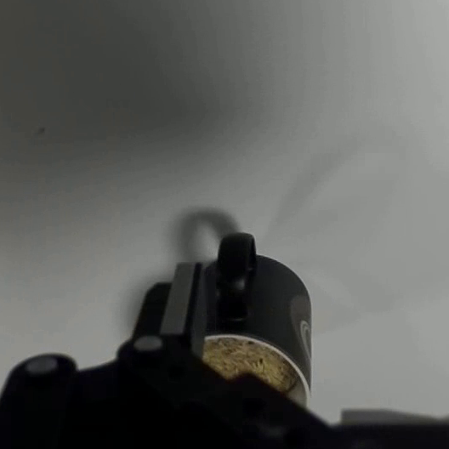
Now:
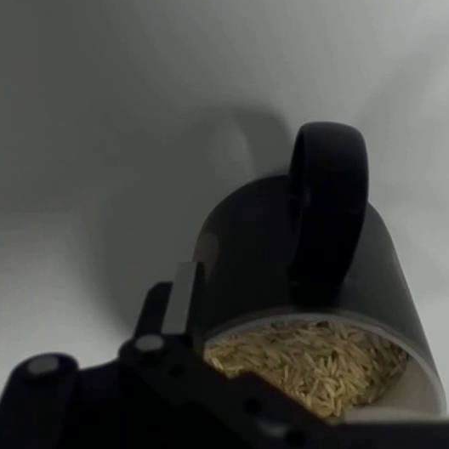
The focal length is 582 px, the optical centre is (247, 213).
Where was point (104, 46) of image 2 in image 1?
[122, 186]
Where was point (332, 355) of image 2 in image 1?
[260, 362]
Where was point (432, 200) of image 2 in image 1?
[325, 257]
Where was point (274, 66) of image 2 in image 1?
[216, 189]
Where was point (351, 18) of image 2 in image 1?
[254, 161]
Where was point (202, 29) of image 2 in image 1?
[174, 173]
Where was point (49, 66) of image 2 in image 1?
[94, 199]
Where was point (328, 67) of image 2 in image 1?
[247, 188]
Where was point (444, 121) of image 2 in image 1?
[320, 211]
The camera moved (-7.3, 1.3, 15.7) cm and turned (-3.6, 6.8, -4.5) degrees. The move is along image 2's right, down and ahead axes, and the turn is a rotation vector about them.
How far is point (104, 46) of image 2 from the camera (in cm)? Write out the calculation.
Match in image 1: (122, 186)
Lens distortion: small
Without the rotation = (122, 186) rotated by (3.6, -6.8, 4.5) degrees = (51, 135)
Disparity in y = 135 - 46 = 89 px
Pixels from centre = 135 - 213 = -78 px
Depth = (focal length * move down - pixels from centre * move ahead) / disparity = (582 * 1.3 - (-78) * 15.7) / 89 = (756.6 - (-1224.6)) / 89 = 1981.2 / 89 = 22.3 cm
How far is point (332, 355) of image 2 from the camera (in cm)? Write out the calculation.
Match in image 1: (260, 362)
Lens distortion: small
Without the rotation = (260, 362) rotated by (3.6, -6.8, 4.5) degrees = (181, 322)
Disparity in x = 181 - 332 = -151 px
Pixels from centre = 181 - 247 = -66 px
Depth = (focal length * move right - pixels from centre * move ahead) / disparity = (582 * (-7.3) - (-66) * 15.7) / (-151) = (-4248.6 - (-1036.2)) / (-151) = -3212.4 / (-151) = 21.3 cm
